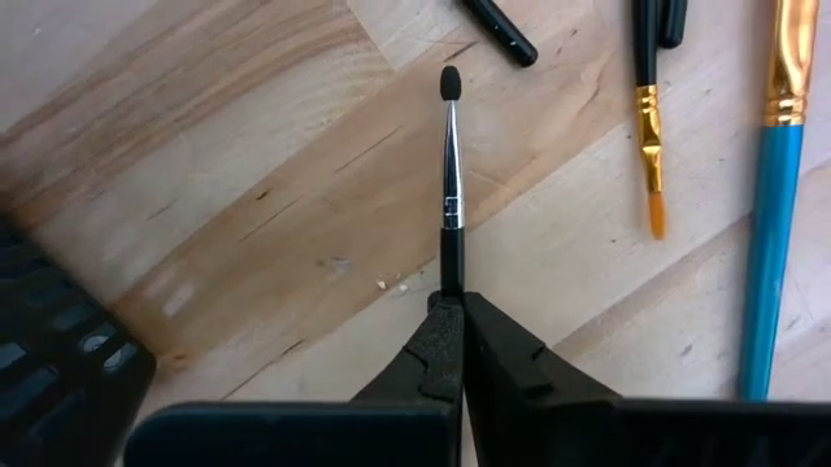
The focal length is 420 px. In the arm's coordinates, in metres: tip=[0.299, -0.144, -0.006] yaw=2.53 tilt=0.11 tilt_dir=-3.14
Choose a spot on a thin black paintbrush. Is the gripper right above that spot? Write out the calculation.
Thin black paintbrush: pixel (451, 195)
Going straight down, the gripper lands at: (453, 298)
Error right in the image ≈ -0.001 m
Error up in the image ≈ 0.030 m
Image right, in the arm's axes = (cos(yaw), sin(yaw)) = (cos(2.53), sin(2.53)) = (-0.819, 0.574)
Image up, in the arm's axes = (-sin(yaw), cos(yaw)) = (-0.574, -0.819)
Move = error right × image right + error up × image up = -0.001 × (-0.819, 0.574) + 0.030 × (-0.574, -0.819) = (-0.016, -0.025) m
Goal = tip + move = (0.299, -0.144) + (-0.016, -0.025) = (0.283, -0.169) m
Distance to move = √((-0.016)² + (-0.025)²) = 0.030 m
Lined up (within 0.02 m)? 0.030 ≥ 0.02, so no
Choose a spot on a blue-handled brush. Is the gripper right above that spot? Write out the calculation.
Blue-handled brush: pixel (768, 260)
Going straight down, the gripper lands at: (453, 298)
Error right in the image ≈ 0.087 m
Error up in the image ≈ 0.011 m
Image right, in the arm's axes = (cos(yaw), sin(yaw)) = (cos(2.53), sin(2.53)) = (-0.819, 0.574)
Image up, in the arm's axes = (-sin(yaw), cos(yaw)) = (-0.574, -0.819)
Move = error right × image right + error up × image up = 0.087 × (-0.819, 0.574) + 0.011 × (-0.574, -0.819) = (-0.078, 0.041) m
Goal = tip + move = (0.299, -0.144) + (-0.078, 0.041) = (0.221, -0.103) m
Distance to move = √((-0.078)² + 0.041²) = 0.088 m
Lined up (within 0.02 m)? 0.088 ≥ 0.02, so no
